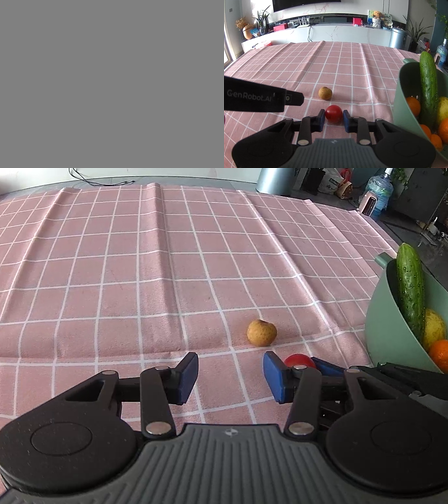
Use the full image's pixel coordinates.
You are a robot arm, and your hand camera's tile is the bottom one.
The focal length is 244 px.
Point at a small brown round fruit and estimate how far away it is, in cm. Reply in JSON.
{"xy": [262, 332], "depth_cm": 20.9}
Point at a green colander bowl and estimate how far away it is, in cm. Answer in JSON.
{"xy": [389, 323], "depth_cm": 19.2}
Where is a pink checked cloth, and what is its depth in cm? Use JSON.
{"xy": [131, 264], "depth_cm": 25.3}
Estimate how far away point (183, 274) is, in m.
0.26
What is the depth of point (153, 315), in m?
0.21
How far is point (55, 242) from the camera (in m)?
0.25
